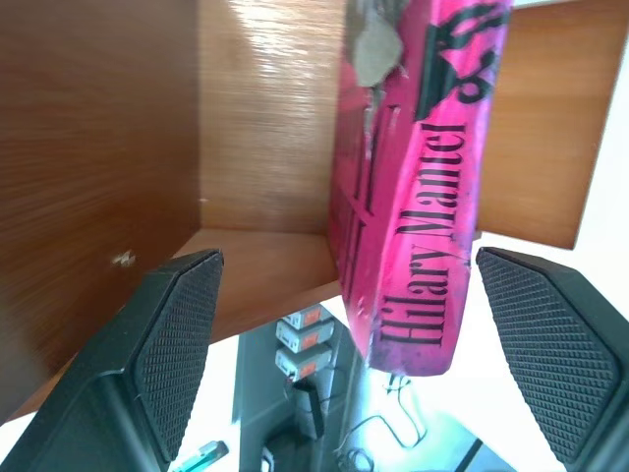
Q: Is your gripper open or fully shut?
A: Open
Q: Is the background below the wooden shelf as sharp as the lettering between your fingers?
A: No, the background there is blurrier than the lettering.
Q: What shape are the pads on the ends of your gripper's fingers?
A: They are roughly rectangular with flat, textured faces.
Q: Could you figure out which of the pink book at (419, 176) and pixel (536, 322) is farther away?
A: the pink book at (419, 176)
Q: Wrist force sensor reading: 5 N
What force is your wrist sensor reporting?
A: Your wrist force sensor is reporting 5 N.
